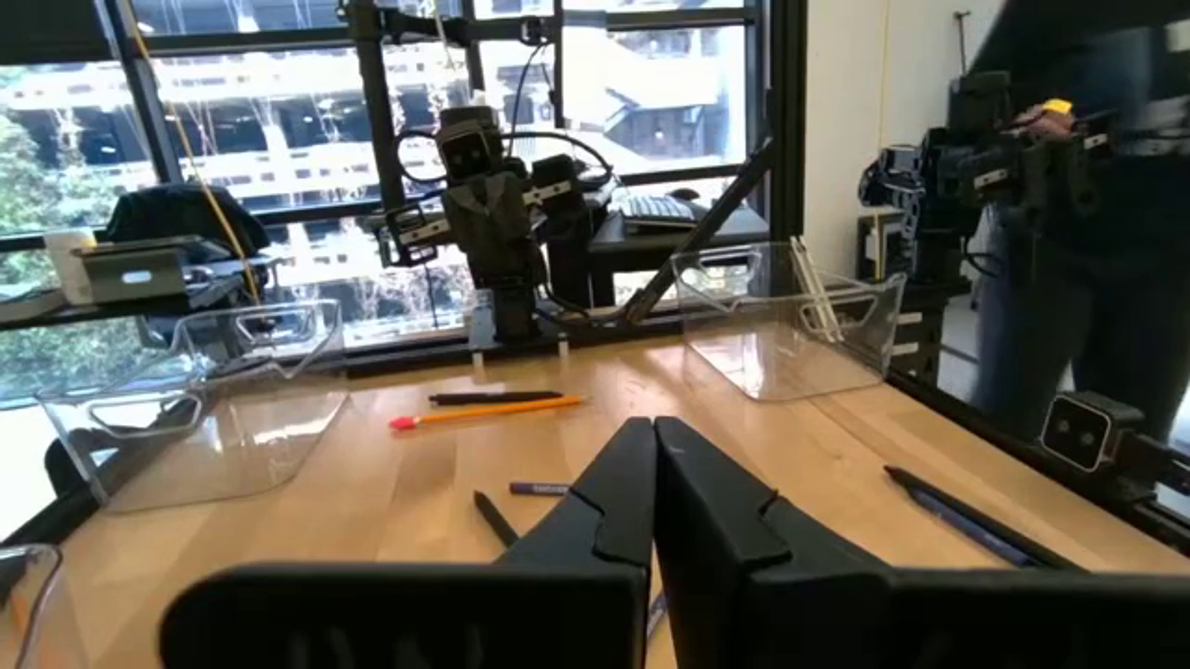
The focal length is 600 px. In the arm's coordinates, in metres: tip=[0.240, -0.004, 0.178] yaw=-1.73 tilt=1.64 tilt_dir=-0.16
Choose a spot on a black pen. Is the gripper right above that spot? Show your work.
Black pen: pixel (986, 530)
Spot straight below the gripper: below the picture
Offset right in the picture ≈ 0.215 m
Offset up in the picture ≈ 0.225 m
Picture right, in the arm's axes = (cos(yaw), sin(yaw)) = (cos(-1.73), sin(-1.73)) = (-0.159, -0.987)
Picture up, in the arm's axes = (-sin(yaw), cos(yaw)) = (0.987, -0.159)
Move = offset right · picture right + offset up · picture up = 0.215 · (-0.159, -0.987) + 0.225 · (0.987, -0.159) = (0.188, -0.248) m
Target = tip + move = (0.240, -0.004) + (0.188, -0.248) = (0.428, -0.252) m
Length of the move = √(0.188² + (-0.248)²) = 0.311 m
Lined up (within 0.02 m)? 0.311 ≥ 0.02, so no
